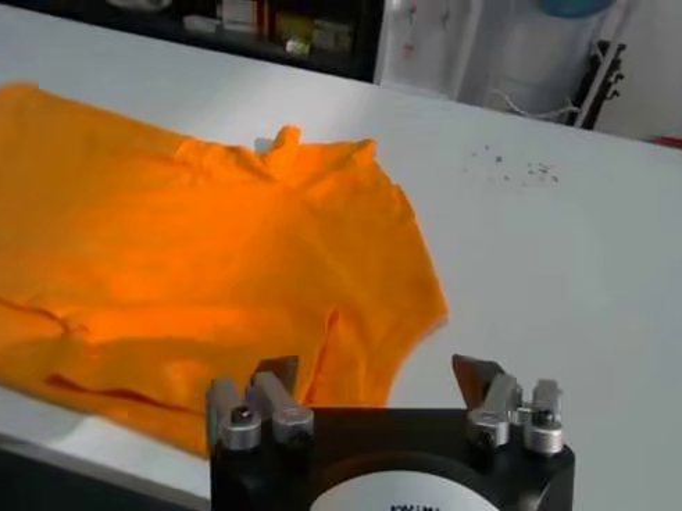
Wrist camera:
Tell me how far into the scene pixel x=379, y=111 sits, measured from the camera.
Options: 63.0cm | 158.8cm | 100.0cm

63.0cm

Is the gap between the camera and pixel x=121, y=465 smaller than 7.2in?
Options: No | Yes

No

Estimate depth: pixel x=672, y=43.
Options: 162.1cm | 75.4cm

162.1cm

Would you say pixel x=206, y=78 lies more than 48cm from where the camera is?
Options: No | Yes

Yes

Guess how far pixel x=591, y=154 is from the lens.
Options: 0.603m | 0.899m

0.603m

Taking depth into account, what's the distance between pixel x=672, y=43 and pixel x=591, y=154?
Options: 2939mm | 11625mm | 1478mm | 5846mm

1478mm

